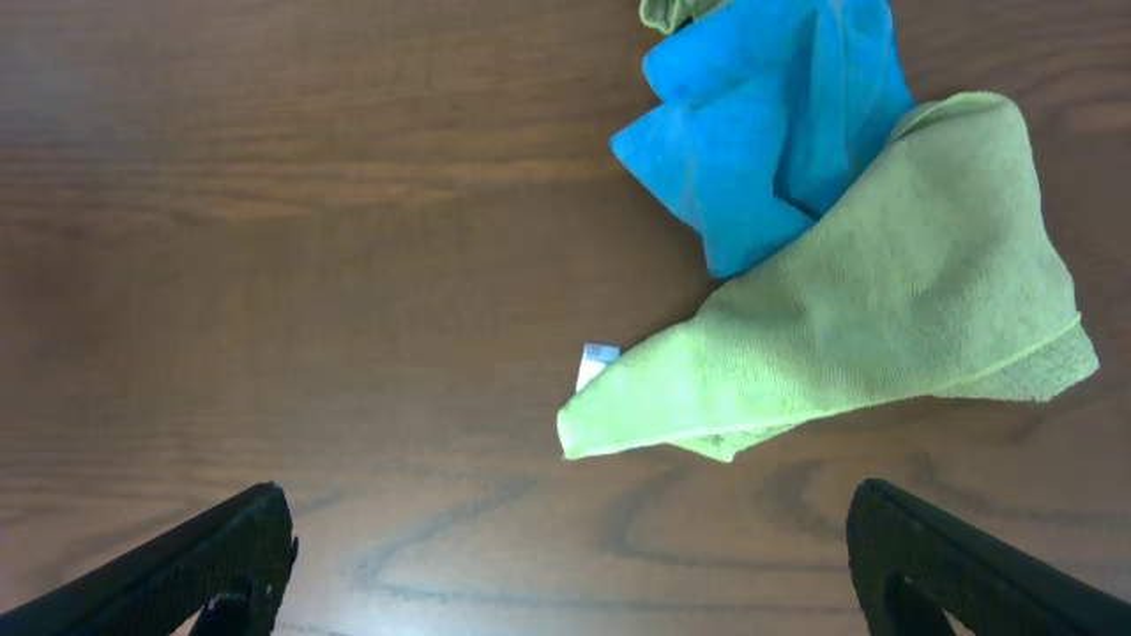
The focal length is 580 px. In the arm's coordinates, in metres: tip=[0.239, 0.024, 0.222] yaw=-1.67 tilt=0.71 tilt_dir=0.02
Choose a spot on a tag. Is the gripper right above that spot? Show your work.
Tag: at (598, 354)
Going straight down, the gripper lands at: (601, 491)
Offset right in the picture ≈ -0.001 m
Offset up in the picture ≈ 0.078 m
Picture right, in the arm's axes = (cos(yaw), sin(yaw)) = (cos(-1.67), sin(-1.67)) = (-0.099, -0.995)
Picture up, in the arm's axes = (-sin(yaw), cos(yaw)) = (0.995, -0.099)
Move = offset right × picture right + offset up × picture up = -0.001 × (-0.099, -0.995) + 0.078 × (0.995, -0.099) = (0.078, -0.007) m
Goal = tip + move = (0.239, 0.024) + (0.078, -0.007) = (0.317, 0.017) m
Length of the move = √(0.078² + (-0.007)²) = 0.078 m
Lined up (within 0.02 m)? 0.078 ≥ 0.02, so no
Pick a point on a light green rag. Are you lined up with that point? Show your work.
Light green rag: at (912, 302)
Going straight down, the gripper lands at: (601, 491)
Offset right in the picture ≈ 0.159 m
Offset up in the picture ≈ 0.093 m
Picture right, in the arm's axes = (cos(yaw), sin(yaw)) = (cos(-1.67), sin(-1.67)) = (-0.099, -0.995)
Picture up, in the arm's axes = (-sin(yaw), cos(yaw)) = (0.995, -0.099)
Move = offset right × picture right + offset up × picture up = 0.159 × (-0.099, -0.995) + 0.093 × (0.995, -0.099) = (0.077, -0.167) m
Goal = tip + move = (0.239, 0.024) + (0.077, -0.167) = (0.316, -0.143) m
Length of the move = √(0.077² + (-0.167)²) = 0.184 m
Lined up (within 0.02 m)? 0.184 ≥ 0.02, so no
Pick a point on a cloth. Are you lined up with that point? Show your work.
Cloth: at (774, 78)
Going straight down, the gripper lands at: (601, 491)
Offset right in the picture ≈ 0.099 m
Offset up in the picture ≈ 0.219 m
Picture right, in the arm's axes = (cos(yaw), sin(yaw)) = (cos(-1.67), sin(-1.67)) = (-0.099, -0.995)
Picture up, in the arm's axes = (-sin(yaw), cos(yaw)) = (0.995, -0.099)
Move = offset right × picture right + offset up × picture up = 0.099 × (-0.099, -0.995) + 0.219 × (0.995, -0.099) = (0.208, -0.120) m
Goal = tip + move = (0.239, 0.024) + (0.208, -0.120) = (0.447, -0.096) m
Length of the move = √(0.208² + (-0.120)²) = 0.240 m
Lined up (within 0.02 m)? 0.240 ≥ 0.02, so no
